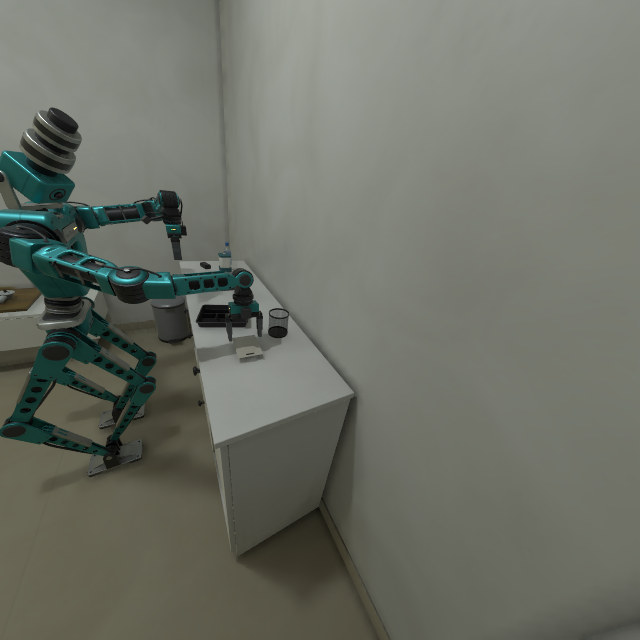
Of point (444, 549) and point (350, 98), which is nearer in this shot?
point (444, 549)

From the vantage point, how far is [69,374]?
3.861 feet

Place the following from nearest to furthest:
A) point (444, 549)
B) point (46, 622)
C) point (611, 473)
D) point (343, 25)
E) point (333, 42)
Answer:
point (611, 473), point (444, 549), point (343, 25), point (333, 42), point (46, 622)

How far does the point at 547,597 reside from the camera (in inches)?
15.13

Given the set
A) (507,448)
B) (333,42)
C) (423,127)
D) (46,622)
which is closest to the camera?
(507,448)

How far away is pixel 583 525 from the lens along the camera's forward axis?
335mm

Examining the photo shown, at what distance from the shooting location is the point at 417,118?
0.463 meters

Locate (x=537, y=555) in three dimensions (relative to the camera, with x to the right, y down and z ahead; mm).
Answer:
(361, 391, 389)

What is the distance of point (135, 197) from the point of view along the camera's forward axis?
1705 mm

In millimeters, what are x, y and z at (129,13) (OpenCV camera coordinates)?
(-1075, -1729, 1321)

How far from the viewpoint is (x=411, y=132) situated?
18.83 inches

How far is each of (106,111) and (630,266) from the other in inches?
94.20

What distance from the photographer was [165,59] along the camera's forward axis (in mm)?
1464

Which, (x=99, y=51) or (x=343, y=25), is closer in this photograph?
(x=343, y=25)

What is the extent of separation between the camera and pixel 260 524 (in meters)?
0.919

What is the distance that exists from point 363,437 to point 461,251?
62.3 centimetres

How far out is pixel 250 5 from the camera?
1065 millimetres

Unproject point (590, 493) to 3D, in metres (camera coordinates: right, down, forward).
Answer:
(0.374, 0.240, 0.324)

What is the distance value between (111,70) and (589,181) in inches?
91.12

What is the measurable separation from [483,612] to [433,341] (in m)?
0.569

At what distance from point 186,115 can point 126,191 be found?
67.9 centimetres

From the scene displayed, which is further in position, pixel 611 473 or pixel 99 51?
pixel 99 51

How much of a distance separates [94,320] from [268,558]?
1.268 m
